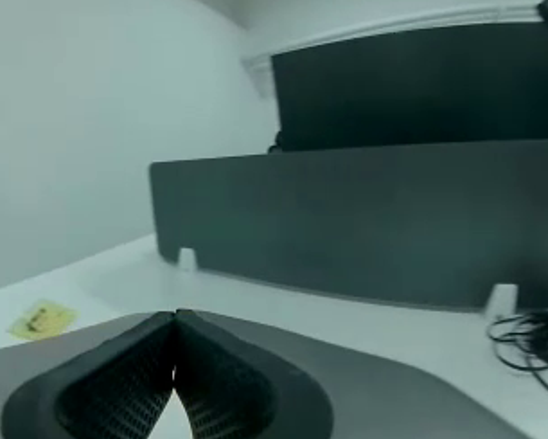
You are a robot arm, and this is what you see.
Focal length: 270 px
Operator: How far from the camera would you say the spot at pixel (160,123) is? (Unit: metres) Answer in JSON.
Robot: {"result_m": 1.704}
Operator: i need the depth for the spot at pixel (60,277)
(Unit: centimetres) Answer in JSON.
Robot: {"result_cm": 51.2}
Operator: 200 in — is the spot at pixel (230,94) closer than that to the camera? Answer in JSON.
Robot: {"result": true}
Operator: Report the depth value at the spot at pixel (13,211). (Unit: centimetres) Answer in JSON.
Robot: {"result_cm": 84.1}
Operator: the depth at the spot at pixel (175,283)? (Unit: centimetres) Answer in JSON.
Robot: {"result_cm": 54.4}
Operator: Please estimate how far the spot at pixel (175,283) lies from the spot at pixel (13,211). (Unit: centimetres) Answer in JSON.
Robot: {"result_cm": 98.7}
